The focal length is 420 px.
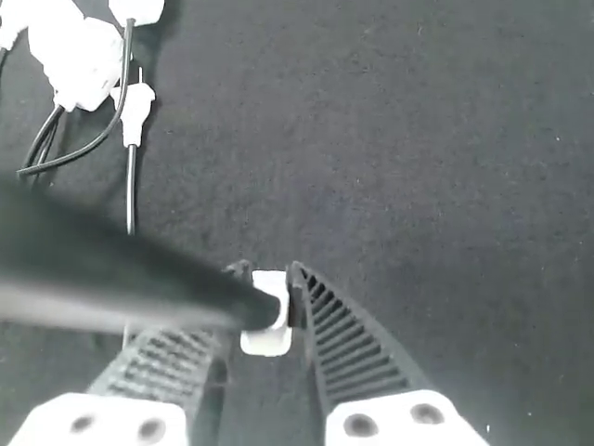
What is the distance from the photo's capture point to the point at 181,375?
8.6 centimetres

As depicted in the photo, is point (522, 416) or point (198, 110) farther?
point (198, 110)

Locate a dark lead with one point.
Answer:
[112,269]

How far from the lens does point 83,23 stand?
0.253m

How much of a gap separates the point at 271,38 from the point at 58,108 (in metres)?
0.135

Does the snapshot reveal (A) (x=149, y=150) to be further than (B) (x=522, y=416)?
Yes

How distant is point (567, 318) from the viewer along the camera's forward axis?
0.625 feet

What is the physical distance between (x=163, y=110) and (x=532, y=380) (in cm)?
23.9

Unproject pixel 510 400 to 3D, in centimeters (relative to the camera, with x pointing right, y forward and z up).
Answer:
(9.4, 18.3, -7.9)

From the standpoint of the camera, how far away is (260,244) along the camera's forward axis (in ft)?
0.721

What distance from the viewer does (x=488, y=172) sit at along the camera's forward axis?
8.58 inches

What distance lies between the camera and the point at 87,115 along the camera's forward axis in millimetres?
263

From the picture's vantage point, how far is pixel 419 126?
9.13 inches

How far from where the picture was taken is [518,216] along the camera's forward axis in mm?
208

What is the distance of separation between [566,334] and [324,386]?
15.7 cm

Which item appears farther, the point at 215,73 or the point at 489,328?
the point at 215,73

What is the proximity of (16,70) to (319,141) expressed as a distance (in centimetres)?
21.5

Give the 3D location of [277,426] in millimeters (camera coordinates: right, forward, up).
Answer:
(-7, 190, -94)
